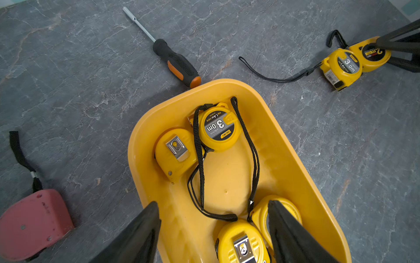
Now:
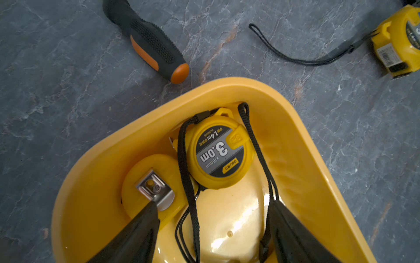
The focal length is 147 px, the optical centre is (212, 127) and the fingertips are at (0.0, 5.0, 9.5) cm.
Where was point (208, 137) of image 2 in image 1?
[212, 117]
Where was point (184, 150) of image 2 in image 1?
[197, 122]
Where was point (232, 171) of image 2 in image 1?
[226, 137]
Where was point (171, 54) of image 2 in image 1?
[191, 71]
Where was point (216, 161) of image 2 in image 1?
[216, 131]
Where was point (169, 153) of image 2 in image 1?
[187, 129]
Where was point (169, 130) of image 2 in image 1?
[188, 113]
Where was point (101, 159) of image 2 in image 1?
[147, 123]
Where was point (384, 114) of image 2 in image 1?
[336, 116]
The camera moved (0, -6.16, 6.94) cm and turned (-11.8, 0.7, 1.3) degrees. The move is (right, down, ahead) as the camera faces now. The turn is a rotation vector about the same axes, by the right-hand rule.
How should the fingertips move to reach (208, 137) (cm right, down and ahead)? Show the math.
In image 1: (212, 117)
Lens distortion: small
Corrected for the turn = (212, 117) rotated by (11.8, -0.7, -1.3) degrees = (210, 86)
Parallax in y = 86 - 137 = -51 px
Pixels from centre = 86 - 127 = -41 px
Depth = (focal length * move down - pixels from centre * move ahead) / parallax = (147 * (-6.16) - (-41) * 6.94) / (-51) = (-905.52 - (-284.54)) / (-51) = -620.98 / (-51) = 12.2 cm
Right of the camera = (x - centre x) * depth / focal length = (208 - 212) * 12.2 / 147 = -0.3 cm
Down from the camera = (y - centre y) * depth / focal length = (137 - 127) * 12.2 / 147 = 0.8 cm
From the fingertips = (right, down, depth) - fingertips = (-0.3, 0.8, 12.2) - (0.0, 5.0, 9.5) = (-0.3, -4.2, 2.7) cm
Between the fingers? no
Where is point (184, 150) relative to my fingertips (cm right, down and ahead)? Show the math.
In image 1: (197, 122)
Lens distortion: small
Corrected for the turn = (197, 122) rotated by (11.8, -0.7, -1.3) degrees = (194, 91)
Parallax in y = 91 - 150 = -59 px
Pixels from centre = 91 - 127 = -36 px
Depth = (focal length * move down - pixels from centre * move ahead) / parallax = (147 * (-6.16) - (-36) * 6.94) / (-59) = (-905.52 - (-249.84)) / (-59) = -655.68 / (-59) = 11.1 cm
Right of the camera = (x - centre x) * depth / focal length = (184 - 212) * 11.1 / 147 = -2.1 cm
Down from the camera = (y - centre y) * depth / focal length = (150 - 127) * 11.1 / 147 = 1.7 cm
From the fingertips = (right, down, depth) - fingertips = (-2.1, 1.7, 11.1) - (0.0, 5.0, 9.5) = (-2.1, -3.3, 1.6) cm
Between the fingers? no
